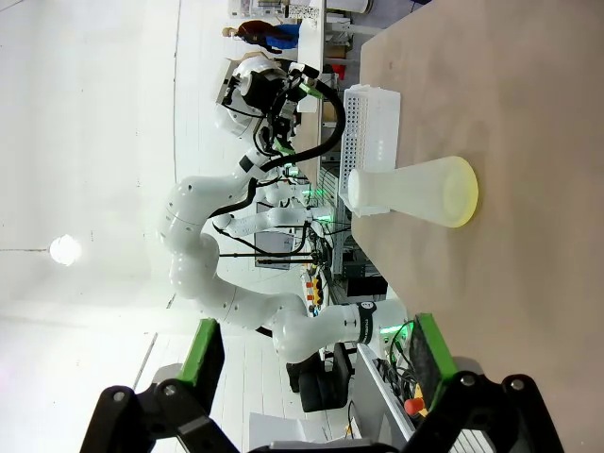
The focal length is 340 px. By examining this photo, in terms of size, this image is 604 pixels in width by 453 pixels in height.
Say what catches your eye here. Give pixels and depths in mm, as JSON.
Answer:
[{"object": "flask", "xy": [415, 193], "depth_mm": 581}]

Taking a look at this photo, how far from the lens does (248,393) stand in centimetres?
310.9

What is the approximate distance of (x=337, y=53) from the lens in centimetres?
411.2

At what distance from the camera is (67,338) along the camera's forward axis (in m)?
3.074

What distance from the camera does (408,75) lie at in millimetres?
619

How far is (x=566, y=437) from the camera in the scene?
0.227 meters

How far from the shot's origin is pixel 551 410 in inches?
10.22

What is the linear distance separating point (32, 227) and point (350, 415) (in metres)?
4.783

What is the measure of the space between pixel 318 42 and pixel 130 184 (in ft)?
11.433

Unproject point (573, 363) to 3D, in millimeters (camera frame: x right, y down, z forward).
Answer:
(267, 130, 244)

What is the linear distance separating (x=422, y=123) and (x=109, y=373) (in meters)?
3.510

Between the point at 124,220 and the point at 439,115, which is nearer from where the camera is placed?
the point at 439,115

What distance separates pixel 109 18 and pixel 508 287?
4.898 metres

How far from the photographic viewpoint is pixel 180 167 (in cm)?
424.6

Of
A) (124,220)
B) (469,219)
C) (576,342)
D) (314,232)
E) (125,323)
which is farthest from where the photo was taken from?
(124,220)

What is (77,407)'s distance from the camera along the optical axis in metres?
2.275

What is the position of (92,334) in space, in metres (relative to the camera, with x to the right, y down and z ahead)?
(-2.426, 1.177, 3.299)

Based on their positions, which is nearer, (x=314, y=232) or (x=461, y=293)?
(x=461, y=293)
